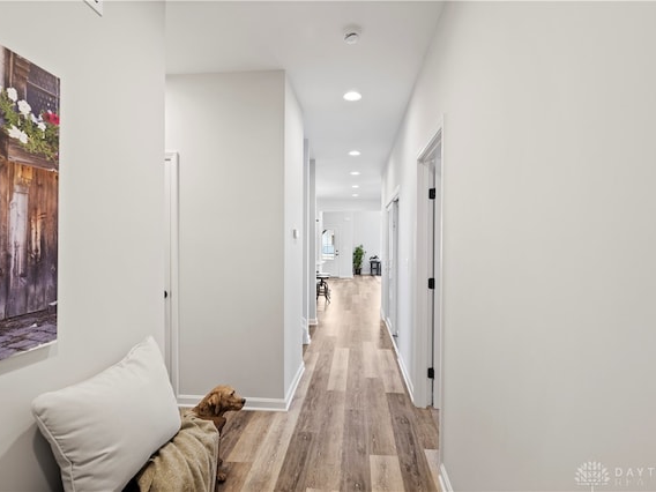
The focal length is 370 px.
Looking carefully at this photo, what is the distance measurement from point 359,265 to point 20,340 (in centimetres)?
1311

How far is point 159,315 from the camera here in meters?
1.83

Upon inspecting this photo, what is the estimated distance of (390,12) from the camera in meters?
2.20

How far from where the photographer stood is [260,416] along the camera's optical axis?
294 centimetres

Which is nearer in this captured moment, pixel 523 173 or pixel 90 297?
pixel 523 173

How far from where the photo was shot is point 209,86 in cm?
304

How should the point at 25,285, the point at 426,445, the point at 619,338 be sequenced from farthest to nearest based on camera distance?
the point at 426,445 > the point at 25,285 > the point at 619,338

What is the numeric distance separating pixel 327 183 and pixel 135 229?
7272 mm

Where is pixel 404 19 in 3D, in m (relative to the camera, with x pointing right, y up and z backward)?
(0.47, 1.38, -2.26)

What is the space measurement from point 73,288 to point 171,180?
1.94 m

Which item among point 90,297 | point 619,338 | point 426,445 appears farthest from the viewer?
point 426,445

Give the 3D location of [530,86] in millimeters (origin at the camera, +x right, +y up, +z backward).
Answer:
(596, 470, -1083)

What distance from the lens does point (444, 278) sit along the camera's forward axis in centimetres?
213

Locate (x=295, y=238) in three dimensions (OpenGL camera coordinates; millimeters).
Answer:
(-309, 71, -3517)

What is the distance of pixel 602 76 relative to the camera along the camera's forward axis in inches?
30.0

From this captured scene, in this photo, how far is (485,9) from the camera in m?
1.45

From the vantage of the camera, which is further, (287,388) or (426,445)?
(287,388)

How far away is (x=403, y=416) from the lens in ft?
9.55

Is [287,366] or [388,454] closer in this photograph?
[388,454]

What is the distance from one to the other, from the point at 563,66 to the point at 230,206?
250 cm

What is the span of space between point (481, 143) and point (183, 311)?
8.46 feet

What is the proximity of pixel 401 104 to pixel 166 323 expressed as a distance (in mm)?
2989

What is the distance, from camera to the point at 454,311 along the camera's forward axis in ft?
6.35
